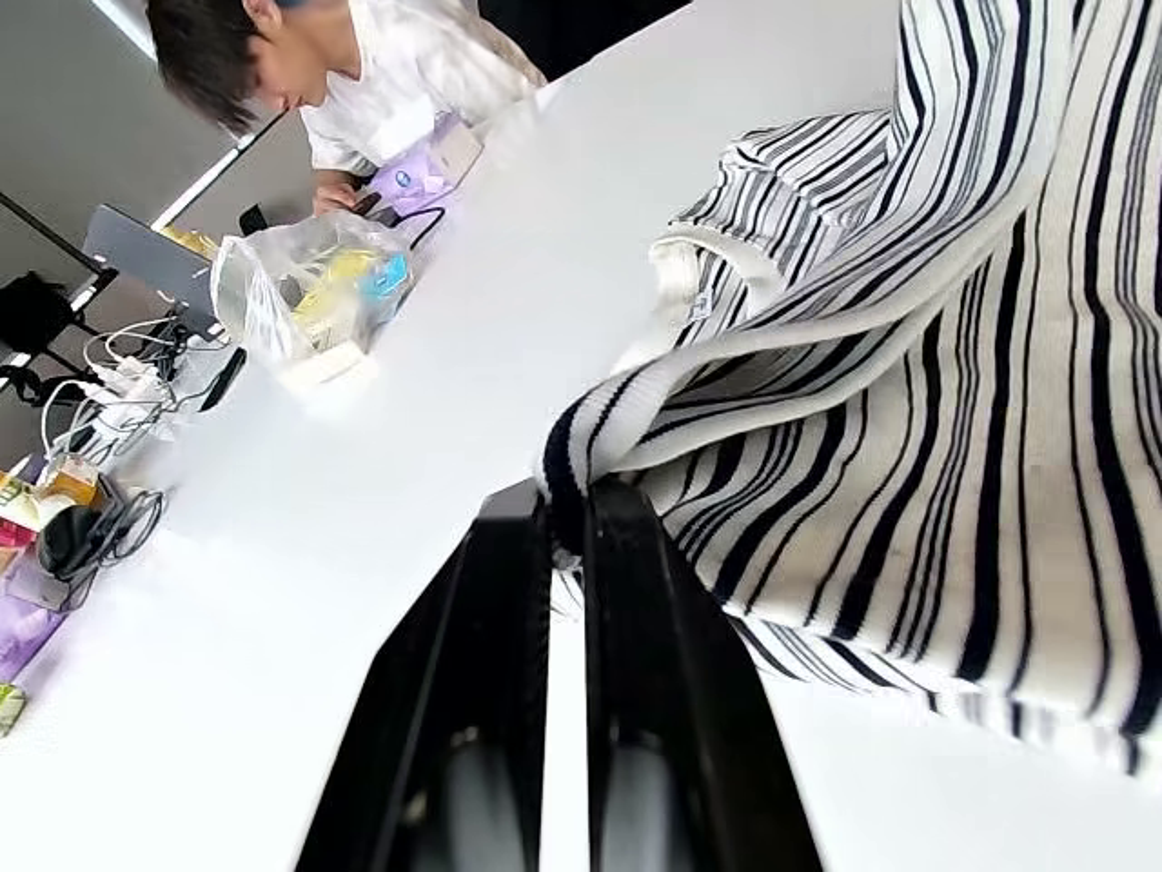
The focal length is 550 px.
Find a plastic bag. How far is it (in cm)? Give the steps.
Pixel: (304, 289)
Edges: (214, 308), (410, 267)
Span in the image = √((410 - 214)² + (308 - 267)²) = 200 px
Real span ≈ 19.6 cm
Distance from the camera = focal length × real span / span in the image = 550 × 19.6 / 200 = 53.9 cm
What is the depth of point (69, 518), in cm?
70.6
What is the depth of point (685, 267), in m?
0.299
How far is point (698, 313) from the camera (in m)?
0.272
